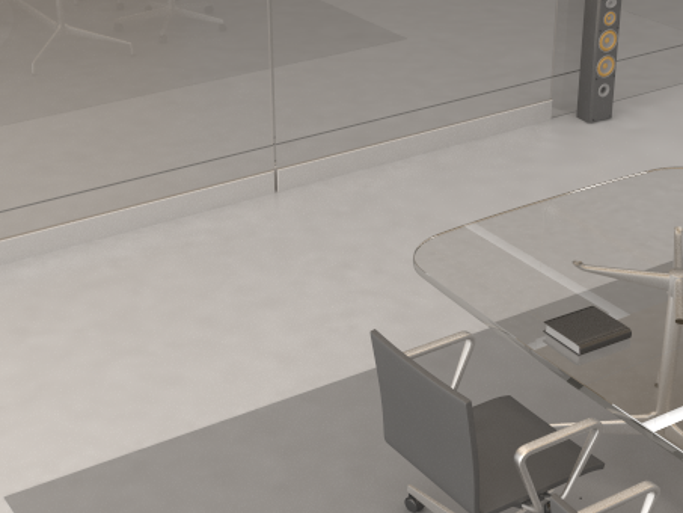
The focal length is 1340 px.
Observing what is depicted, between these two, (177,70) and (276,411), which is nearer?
(276,411)

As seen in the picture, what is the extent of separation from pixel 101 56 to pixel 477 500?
2.92 metres

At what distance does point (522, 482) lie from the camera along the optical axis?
365 centimetres

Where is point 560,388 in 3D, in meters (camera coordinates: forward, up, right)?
(4.84, -0.47, 0.78)

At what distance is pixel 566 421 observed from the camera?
15.3 ft

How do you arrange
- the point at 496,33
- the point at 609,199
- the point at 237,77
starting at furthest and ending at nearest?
the point at 496,33, the point at 237,77, the point at 609,199

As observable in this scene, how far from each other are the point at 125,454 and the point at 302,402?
66 centimetres

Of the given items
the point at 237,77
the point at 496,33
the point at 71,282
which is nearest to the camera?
the point at 71,282

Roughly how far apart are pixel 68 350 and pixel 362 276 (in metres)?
1.28

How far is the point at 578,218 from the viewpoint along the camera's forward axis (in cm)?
444

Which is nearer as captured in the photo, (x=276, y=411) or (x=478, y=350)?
(x=276, y=411)

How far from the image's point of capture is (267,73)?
20.0ft

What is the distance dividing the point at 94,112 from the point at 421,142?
5.94 ft

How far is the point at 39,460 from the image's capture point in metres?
4.47

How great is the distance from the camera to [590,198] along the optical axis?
4.57m

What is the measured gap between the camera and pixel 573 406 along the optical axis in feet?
15.6

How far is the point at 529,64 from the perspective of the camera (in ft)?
22.9

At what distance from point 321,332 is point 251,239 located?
881 mm

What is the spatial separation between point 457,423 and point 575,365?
421 mm

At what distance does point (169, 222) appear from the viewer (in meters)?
6.10

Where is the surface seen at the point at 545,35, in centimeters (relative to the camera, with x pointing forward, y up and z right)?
(695, 115, 106)

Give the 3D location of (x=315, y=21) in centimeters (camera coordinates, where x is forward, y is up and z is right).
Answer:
(613, 108, -12)

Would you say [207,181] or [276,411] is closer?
[276,411]
